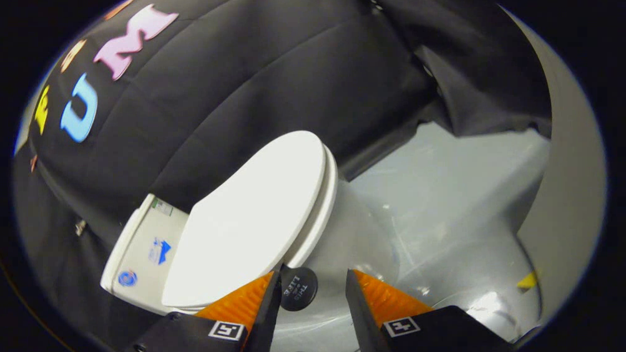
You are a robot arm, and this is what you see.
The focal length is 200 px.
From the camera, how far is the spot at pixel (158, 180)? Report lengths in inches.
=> 27.0
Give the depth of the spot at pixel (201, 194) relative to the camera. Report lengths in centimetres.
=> 77.8
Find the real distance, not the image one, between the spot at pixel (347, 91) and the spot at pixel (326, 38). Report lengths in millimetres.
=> 252
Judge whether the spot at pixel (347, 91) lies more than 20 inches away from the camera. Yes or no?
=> yes
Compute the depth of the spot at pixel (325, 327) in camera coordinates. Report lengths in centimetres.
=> 41.0
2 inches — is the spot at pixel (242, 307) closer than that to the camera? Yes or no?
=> no
